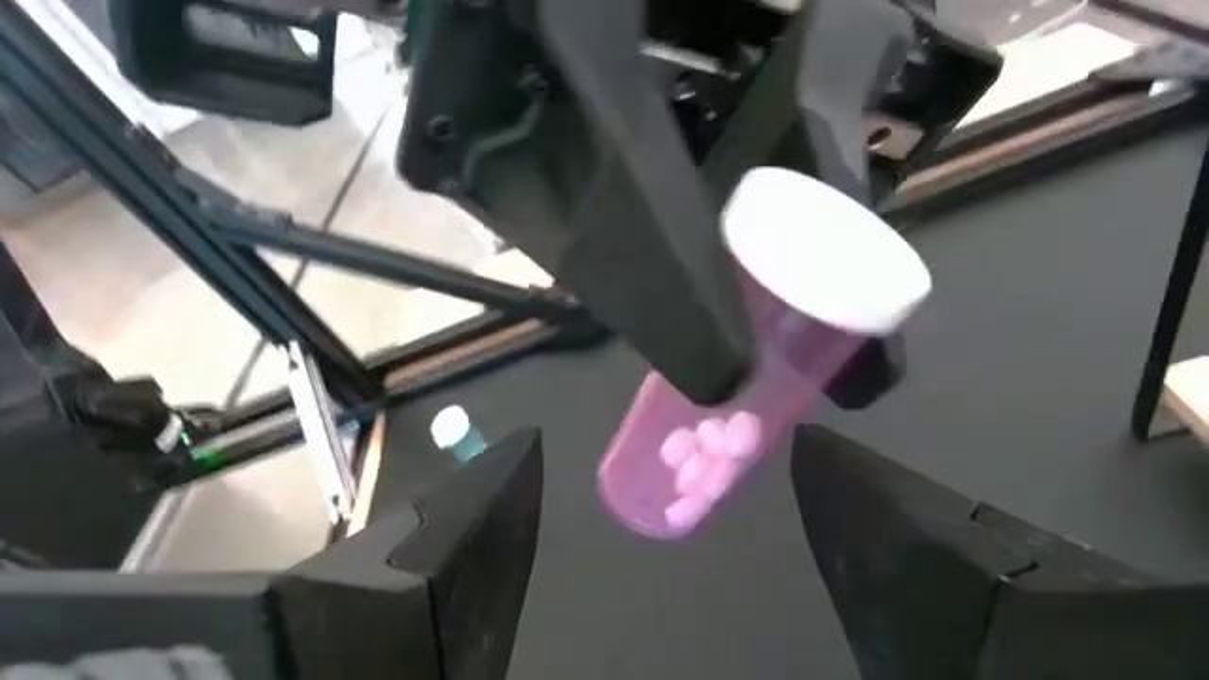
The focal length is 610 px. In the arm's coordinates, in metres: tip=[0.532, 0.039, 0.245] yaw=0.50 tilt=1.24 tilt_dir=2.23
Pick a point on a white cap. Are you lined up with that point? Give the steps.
White cap: at (813, 244)
Spot straight below the gripper: (666, 447)
Error right in the image: about 0.033 m
Error up in the image: about -0.003 m
Image right, in the arm's axes = (cos(yaw), sin(yaw)) = (cos(0.50), sin(0.50)) = (0.878, 0.479)
Image up, in the arm's axes = (-sin(yaw), cos(yaw)) = (-0.479, 0.878)
Move = error right * image right + error up * image up = 0.033 * (0.878, 0.479) + (-0.003) * (-0.479, 0.878) = (0.030, 0.013) m
Goal = tip + move = (0.532, 0.039) + (0.030, 0.013) = (0.562, 0.052) m
Distance to move = sqrt(0.030^2 + 0.013^2) = 0.033 m
Lined up (within 0.02 m)? 0.033 >= 0.02, so no
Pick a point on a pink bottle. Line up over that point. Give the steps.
Pink bottle: at (834, 274)
Spot straight below the gripper: (666, 447)
Error right in the image: about 0.033 m
Error up in the image: about -0.009 m (measured parallel to the ground, though from here the point appears above the landing spot)
Image right, in the arm's axes = (cos(yaw), sin(yaw)) = (cos(0.50), sin(0.50)) = (0.878, 0.479)
Image up, in the arm's axes = (-sin(yaw), cos(yaw)) = (-0.479, 0.878)
Move = error right * image right + error up * image up = 0.033 * (0.878, 0.479) + (-0.009) * (-0.479, 0.878) = (0.033, 0.008) m
Goal = tip + move = (0.532, 0.039) + (0.033, 0.008) = (0.565, 0.047) m
Distance to move = sqrt(0.033^2 + 0.008^2) = 0.034 m
Lined up before moving (within 0.02 m)? 0.034 >= 0.02, so no
